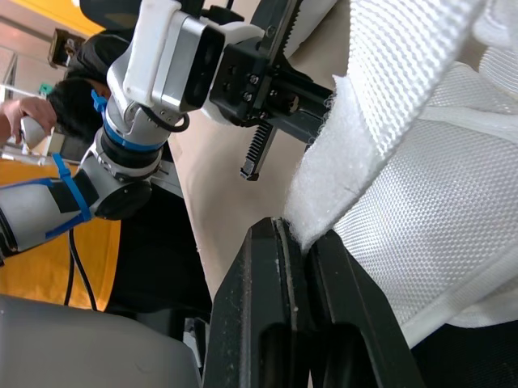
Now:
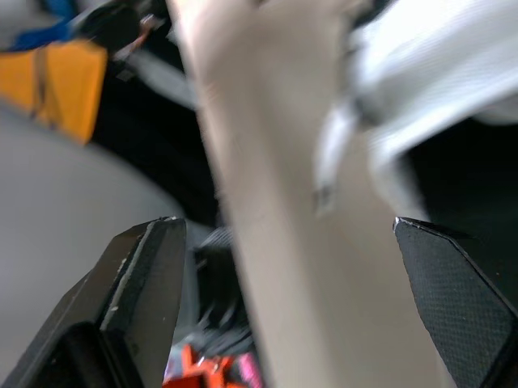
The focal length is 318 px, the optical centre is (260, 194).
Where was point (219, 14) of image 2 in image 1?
[210, 167]
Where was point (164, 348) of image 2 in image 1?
on the gripper
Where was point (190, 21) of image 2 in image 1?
[188, 170]
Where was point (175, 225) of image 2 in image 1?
on the gripper
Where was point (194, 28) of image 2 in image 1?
[192, 178]
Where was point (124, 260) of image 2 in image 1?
on the gripper
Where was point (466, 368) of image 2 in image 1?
on the gripper
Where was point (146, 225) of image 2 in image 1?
on the gripper
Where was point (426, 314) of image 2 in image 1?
on the gripper
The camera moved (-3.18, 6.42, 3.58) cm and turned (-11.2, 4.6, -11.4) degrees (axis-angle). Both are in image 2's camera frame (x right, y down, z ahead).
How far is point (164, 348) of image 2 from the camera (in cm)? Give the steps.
In image 1: it moves with the camera, so can't triangulate
Depth ≈ 7.5 cm
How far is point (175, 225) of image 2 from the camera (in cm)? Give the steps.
In image 1: it moves with the camera, so can't triangulate
Depth ≈ 9.3 cm
